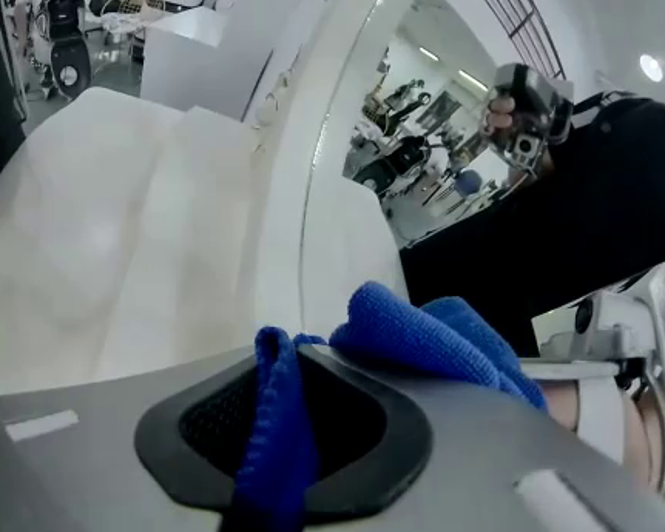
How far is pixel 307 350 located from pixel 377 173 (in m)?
2.31

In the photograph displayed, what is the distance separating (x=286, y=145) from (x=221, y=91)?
115.7 cm

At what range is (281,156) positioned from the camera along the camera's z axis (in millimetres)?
178

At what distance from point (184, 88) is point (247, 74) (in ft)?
1.14

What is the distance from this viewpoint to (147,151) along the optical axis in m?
0.30

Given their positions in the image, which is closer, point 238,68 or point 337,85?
point 337,85

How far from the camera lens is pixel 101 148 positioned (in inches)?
9.49

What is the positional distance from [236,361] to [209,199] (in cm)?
24.6

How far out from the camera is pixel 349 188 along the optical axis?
645 millimetres

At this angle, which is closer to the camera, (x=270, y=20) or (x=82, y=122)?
(x=82, y=122)

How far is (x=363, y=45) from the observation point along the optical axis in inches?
6.48

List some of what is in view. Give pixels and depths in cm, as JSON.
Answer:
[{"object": "blue cloth", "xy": [452, 338], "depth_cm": 8.1}]

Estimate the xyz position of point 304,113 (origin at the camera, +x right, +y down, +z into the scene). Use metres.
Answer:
(-0.021, -0.135, 0.179)

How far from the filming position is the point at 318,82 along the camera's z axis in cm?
17.3

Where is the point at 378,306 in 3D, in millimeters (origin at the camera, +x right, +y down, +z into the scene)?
(17, 15, 88)

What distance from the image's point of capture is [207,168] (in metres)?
0.28

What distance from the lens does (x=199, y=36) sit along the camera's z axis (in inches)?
26.15
